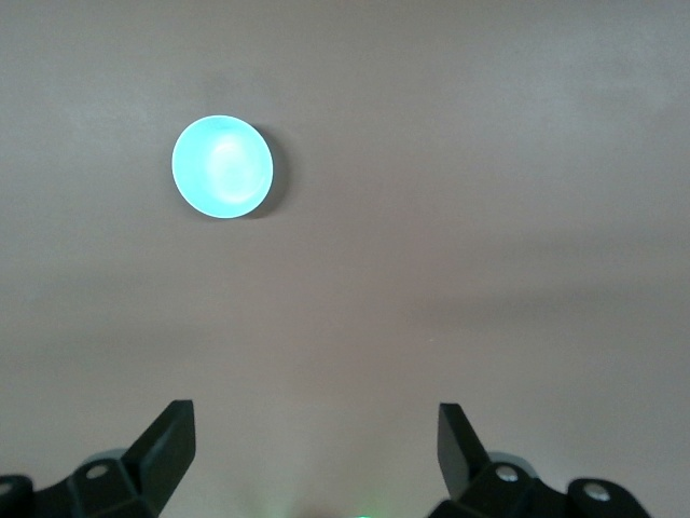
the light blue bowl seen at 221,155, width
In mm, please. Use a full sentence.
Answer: For the light blue bowl seen at 221,155, the width is 118mm.
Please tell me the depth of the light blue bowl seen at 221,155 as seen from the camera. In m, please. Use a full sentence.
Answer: The camera is separated from the light blue bowl seen at 221,155 by 0.528m.
